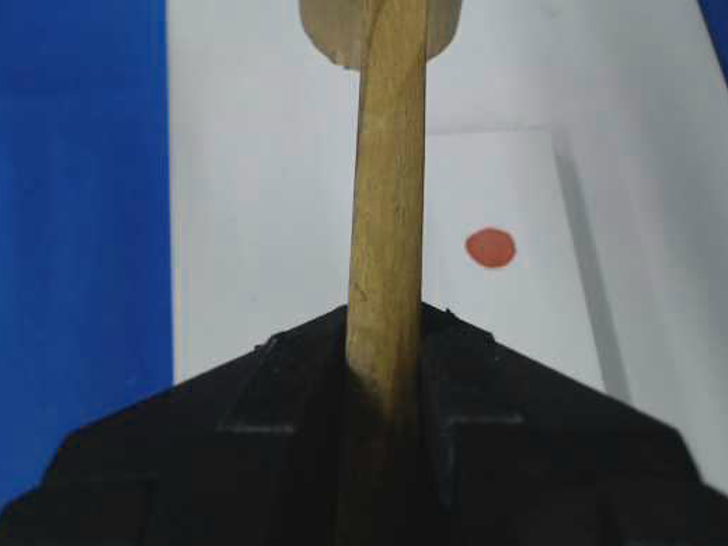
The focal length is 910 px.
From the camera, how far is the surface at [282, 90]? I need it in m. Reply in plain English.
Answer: It's 0.357m away.
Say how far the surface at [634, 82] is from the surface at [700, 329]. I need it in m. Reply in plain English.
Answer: It comes to 0.106m.
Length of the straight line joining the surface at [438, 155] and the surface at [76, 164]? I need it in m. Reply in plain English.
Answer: Approximately 0.136m.
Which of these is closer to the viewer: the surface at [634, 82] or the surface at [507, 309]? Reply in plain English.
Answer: Should be the surface at [507, 309].
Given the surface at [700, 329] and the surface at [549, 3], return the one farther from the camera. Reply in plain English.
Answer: That would be the surface at [549, 3].
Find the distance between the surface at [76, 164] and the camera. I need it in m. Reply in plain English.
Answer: Somewhere near 0.346m.
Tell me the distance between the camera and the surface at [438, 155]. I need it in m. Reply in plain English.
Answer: Looks like 0.325m.
